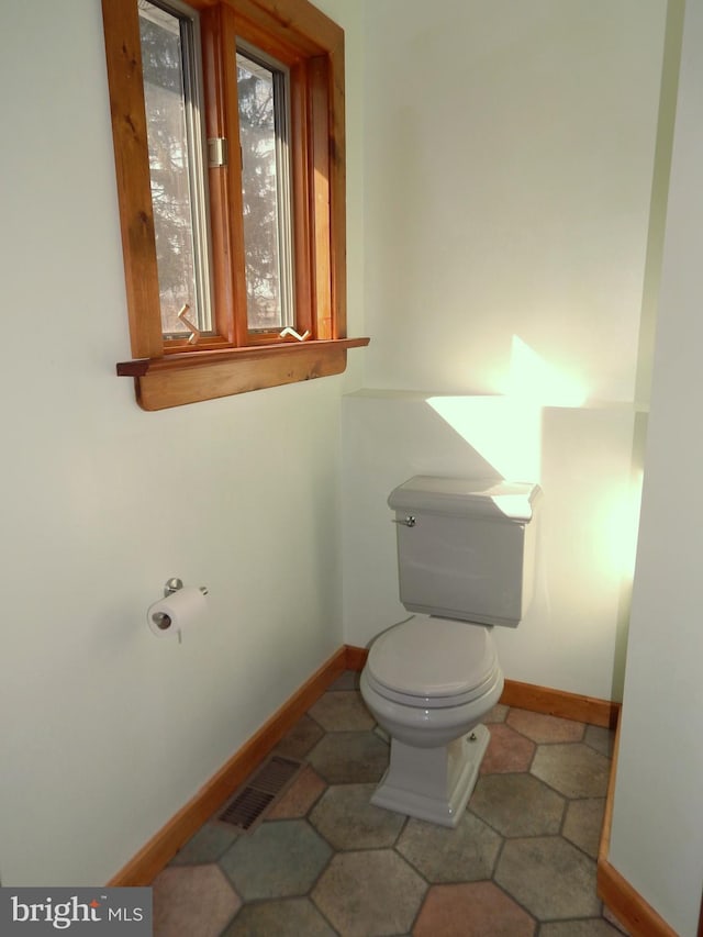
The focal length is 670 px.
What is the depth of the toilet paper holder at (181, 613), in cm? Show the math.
Opposite edges: (192, 586), (160, 633)
Physical size ≈ 14.0 cm
Size in pixels = sqrt((192 - 160)^2 + (633 - 586)^2) = 57 px
Distance = focal length * physical size / size in pixels = 670 * 14.0 / 57 = 164.6 cm
